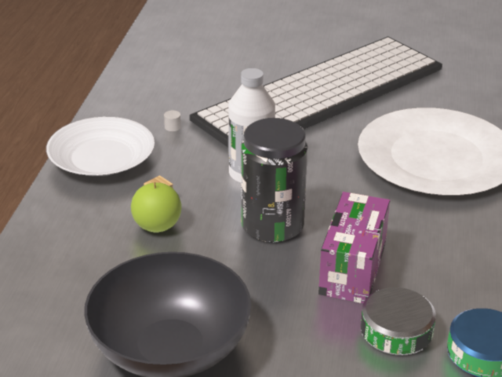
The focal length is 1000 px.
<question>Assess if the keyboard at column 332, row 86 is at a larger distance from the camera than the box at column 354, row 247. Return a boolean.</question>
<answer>True</answer>
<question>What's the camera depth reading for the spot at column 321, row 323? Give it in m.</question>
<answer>The camera is 1.18 meters from the spot at column 321, row 323.</answer>
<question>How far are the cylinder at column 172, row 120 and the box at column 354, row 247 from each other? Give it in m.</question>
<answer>It's about 0.45 meters.</answer>
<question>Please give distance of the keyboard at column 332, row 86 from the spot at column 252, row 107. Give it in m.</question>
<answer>Best guess: 0.30 meters.</answer>
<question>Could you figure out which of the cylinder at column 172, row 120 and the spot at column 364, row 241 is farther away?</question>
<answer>The cylinder at column 172, row 120 is more distant.</answer>
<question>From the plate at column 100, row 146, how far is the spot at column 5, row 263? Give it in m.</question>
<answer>Best guess: 0.28 meters.</answer>
